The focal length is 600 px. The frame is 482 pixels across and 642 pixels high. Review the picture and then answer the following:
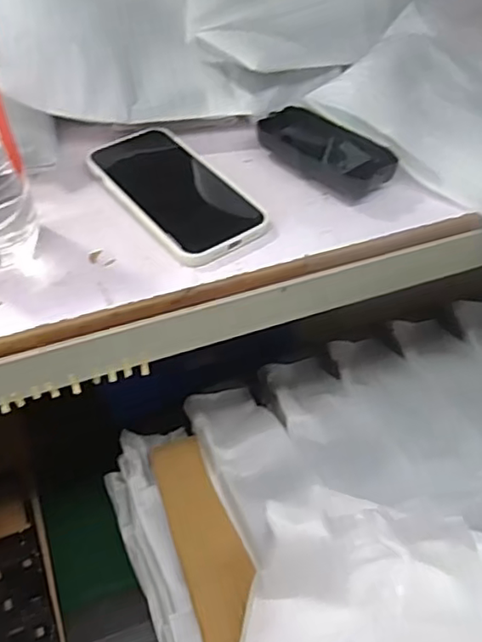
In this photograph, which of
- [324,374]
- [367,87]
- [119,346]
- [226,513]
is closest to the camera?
[119,346]

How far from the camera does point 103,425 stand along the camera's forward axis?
2.566 feet

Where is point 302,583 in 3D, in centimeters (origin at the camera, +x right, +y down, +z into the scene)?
(4.9, 21.5, 48.8)

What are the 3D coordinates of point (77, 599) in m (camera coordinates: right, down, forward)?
(-0.189, 0.323, 0.685)

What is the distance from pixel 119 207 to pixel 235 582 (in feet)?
1.226

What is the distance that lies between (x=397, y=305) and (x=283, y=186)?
32.6cm

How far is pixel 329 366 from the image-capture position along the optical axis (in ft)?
2.346

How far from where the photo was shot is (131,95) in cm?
47.8

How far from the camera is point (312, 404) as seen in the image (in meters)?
0.677

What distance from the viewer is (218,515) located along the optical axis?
624 mm

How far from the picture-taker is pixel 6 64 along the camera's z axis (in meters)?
0.431

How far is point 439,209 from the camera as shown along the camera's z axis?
1.456 ft

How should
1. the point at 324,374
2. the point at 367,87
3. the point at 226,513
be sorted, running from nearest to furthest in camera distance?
the point at 367,87, the point at 226,513, the point at 324,374

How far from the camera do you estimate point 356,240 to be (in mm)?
415

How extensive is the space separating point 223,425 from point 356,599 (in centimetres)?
24.0

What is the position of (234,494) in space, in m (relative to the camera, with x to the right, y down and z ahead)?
(-0.008, 0.180, 0.617)

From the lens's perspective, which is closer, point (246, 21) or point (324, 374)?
point (246, 21)

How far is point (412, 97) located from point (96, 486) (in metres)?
0.583

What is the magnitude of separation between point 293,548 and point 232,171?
0.998 feet

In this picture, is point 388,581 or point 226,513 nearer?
point 388,581

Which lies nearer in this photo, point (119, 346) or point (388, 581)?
point (119, 346)

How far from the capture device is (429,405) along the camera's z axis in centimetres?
66.8

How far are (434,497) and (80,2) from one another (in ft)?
1.797
